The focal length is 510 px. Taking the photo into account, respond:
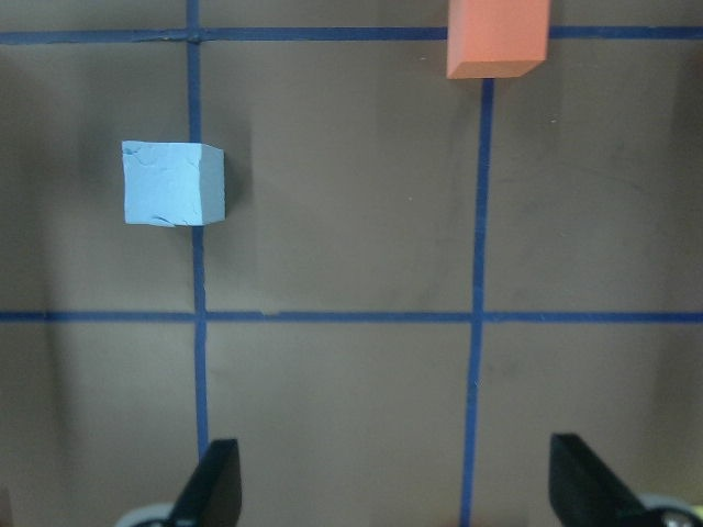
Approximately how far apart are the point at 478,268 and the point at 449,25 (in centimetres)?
20.0

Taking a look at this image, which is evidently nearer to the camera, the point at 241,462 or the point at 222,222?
the point at 222,222

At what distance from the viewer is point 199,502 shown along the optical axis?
0.371 feet

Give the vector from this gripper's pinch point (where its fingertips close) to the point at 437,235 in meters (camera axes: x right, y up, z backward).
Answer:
(0.060, 0.082, -0.279)

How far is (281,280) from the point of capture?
1.469ft

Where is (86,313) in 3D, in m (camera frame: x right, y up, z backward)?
(-0.239, -0.045, -0.456)

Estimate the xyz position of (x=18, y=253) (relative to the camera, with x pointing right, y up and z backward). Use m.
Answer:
(-0.295, 0.009, -0.448)

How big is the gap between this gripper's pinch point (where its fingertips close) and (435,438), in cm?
33.2

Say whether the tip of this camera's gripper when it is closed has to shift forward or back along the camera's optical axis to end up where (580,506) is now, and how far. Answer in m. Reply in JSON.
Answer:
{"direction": "back", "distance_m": 0.035}

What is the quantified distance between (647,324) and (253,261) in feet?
1.15

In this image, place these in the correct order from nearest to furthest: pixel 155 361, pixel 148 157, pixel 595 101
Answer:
pixel 148 157
pixel 595 101
pixel 155 361

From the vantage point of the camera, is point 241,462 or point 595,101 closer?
point 595,101

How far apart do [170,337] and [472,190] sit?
0.29m

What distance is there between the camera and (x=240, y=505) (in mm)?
148

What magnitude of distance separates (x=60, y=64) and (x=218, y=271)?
0.702ft

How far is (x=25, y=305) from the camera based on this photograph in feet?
1.49

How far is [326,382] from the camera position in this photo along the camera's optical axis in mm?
462

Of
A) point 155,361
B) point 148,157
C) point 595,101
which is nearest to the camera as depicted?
point 148,157

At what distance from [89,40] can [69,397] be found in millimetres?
315

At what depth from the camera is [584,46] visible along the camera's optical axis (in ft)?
1.35

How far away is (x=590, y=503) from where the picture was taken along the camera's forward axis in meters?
0.12

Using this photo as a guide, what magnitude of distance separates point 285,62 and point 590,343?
0.36m

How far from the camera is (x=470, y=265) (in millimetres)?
443

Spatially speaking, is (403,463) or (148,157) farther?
(403,463)

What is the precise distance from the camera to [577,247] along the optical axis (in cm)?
43.9

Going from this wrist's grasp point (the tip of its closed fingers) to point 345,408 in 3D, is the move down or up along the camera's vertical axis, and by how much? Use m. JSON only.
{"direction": "down", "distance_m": 0.075}

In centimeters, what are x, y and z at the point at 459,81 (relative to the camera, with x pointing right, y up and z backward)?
(8.7, 14.9, -41.8)
